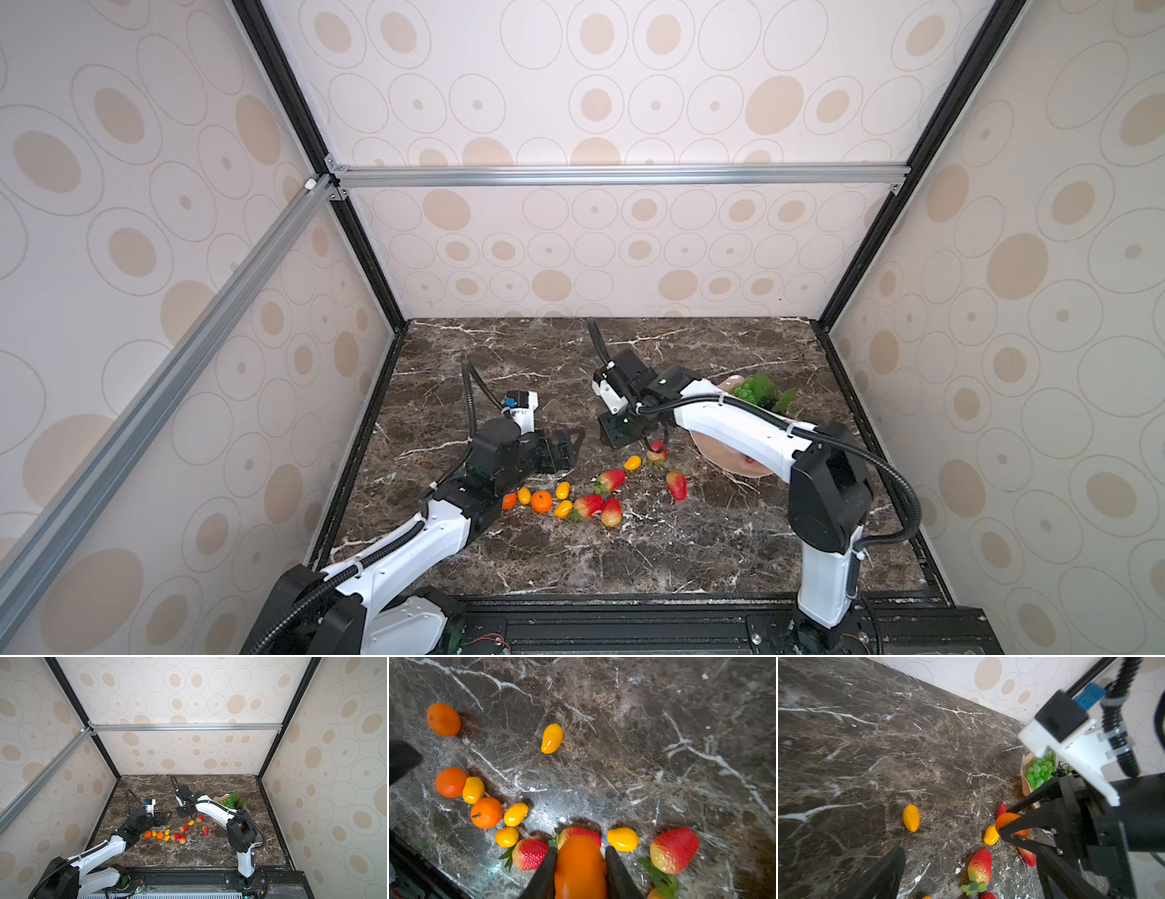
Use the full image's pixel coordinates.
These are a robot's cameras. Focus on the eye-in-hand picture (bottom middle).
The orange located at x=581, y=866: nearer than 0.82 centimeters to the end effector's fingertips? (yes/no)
no
